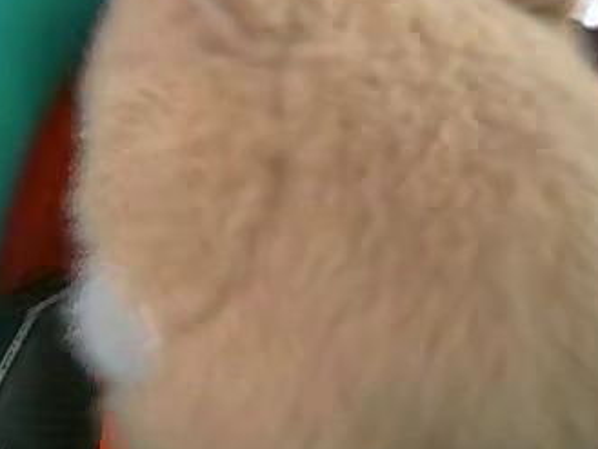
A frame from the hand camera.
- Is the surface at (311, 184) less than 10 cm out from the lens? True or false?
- True
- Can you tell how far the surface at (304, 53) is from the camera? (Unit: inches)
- 2.5 in
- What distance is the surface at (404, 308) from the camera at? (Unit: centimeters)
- 6.2 cm
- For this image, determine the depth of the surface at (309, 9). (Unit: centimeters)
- 6.5 cm
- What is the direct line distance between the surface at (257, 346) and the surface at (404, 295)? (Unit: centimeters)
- 1.4 cm
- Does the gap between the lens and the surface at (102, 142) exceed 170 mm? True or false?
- False
